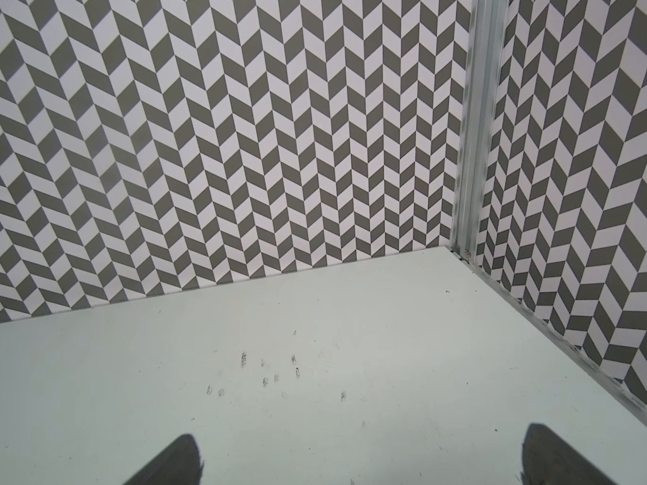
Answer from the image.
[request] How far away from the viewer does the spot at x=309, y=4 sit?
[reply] About 416 millimetres.
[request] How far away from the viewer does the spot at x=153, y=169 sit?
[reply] About 451 millimetres.
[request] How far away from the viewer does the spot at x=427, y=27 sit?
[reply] About 445 millimetres.
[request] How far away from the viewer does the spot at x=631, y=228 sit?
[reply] About 281 millimetres.
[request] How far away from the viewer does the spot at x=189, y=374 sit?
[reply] About 321 millimetres.
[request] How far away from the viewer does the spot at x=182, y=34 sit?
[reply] About 408 millimetres.
